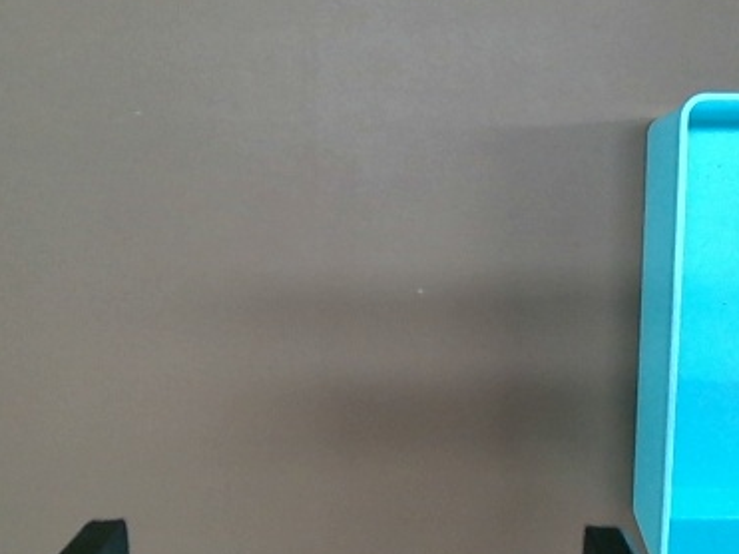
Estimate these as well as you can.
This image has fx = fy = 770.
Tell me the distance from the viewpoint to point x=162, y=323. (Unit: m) 0.579
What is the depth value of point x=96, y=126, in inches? 22.0
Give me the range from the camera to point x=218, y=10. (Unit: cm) 54.0
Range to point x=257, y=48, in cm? 54.2
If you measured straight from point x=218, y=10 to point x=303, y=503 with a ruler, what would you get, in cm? 36.6
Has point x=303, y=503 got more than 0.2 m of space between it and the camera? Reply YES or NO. YES
